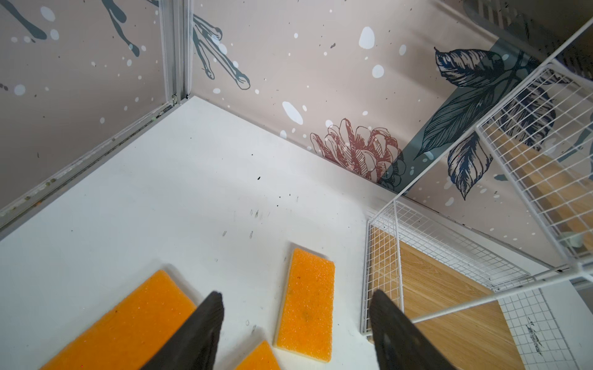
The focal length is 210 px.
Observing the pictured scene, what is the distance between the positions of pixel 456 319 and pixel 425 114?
0.369 meters

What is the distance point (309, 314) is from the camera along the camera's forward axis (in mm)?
266

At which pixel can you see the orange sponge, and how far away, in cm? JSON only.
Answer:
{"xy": [308, 301], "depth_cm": 27.5}

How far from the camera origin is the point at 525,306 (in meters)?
0.454

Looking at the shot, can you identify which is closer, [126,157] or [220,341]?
[220,341]

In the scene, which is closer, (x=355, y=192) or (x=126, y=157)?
(x=126, y=157)

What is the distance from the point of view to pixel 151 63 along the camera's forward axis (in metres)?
0.415

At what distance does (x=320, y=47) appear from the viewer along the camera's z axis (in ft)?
1.350

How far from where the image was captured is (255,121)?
532 mm

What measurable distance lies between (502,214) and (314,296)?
609 mm

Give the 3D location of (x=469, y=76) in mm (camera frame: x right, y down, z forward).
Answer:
(331, -184, 395)

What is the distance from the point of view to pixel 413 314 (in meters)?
0.327

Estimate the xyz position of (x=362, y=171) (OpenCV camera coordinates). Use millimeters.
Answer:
(181, -22, 564)

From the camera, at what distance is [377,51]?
15.68 inches

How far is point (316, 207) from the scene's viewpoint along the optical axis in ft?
1.343

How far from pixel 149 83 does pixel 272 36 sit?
0.880 ft

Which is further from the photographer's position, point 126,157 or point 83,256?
point 126,157

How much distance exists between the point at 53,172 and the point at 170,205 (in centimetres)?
19.0
